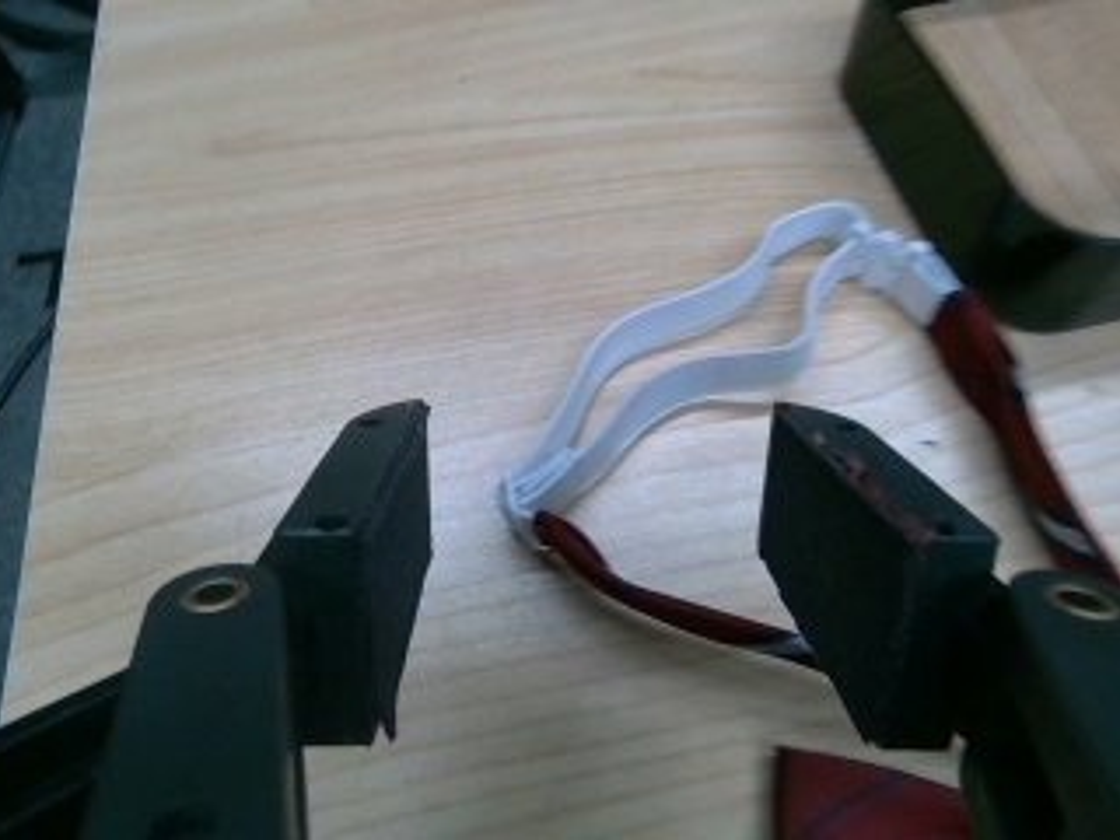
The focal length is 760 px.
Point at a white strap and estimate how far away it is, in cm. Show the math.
Location: (894, 264)
Opposite edges: (525, 456), (906, 241)
Size in the image = √((906 − 525)² + (456 − 241)²) = 437 px
Physical size ≈ 9.3 cm
Depth = focal length × physical size / size in the image = 760 × 9.3 / 437 = 16.2 cm
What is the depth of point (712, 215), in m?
0.18
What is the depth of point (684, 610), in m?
0.13
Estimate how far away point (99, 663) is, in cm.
14.3
